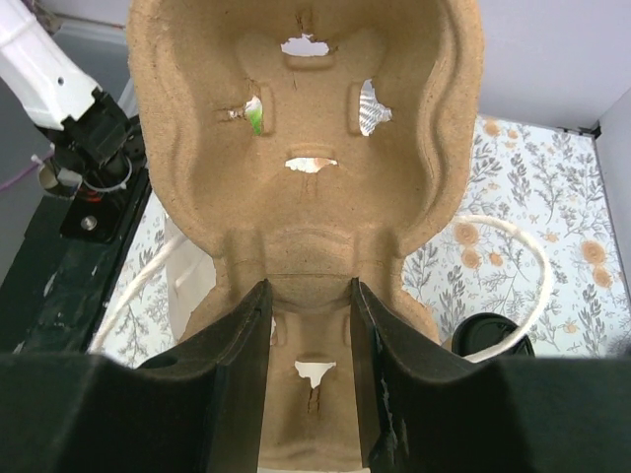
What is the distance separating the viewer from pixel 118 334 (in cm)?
46.2

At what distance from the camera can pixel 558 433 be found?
3.0 cm

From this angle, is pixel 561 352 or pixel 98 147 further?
pixel 561 352

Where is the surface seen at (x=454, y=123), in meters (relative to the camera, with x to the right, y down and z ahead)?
(0.042, -0.036, 0.118)

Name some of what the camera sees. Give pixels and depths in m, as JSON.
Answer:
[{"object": "brown pulp cup carrier", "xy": [306, 148], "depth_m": 0.162}]

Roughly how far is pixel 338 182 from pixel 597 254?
1.972ft

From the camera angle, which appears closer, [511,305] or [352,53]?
[352,53]

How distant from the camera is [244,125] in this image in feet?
0.505

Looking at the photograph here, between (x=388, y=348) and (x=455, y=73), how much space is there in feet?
0.272

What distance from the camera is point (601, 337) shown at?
52.7 cm

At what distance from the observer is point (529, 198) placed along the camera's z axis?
61.6 centimetres

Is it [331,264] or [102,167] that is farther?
[102,167]

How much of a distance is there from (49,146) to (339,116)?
1.884 feet

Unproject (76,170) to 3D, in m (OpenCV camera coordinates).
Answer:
(-0.291, -0.085, 0.466)

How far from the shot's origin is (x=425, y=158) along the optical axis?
0.408ft

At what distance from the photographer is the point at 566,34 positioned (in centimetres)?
58.3

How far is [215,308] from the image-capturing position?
146 millimetres

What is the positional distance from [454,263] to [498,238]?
0.289 feet
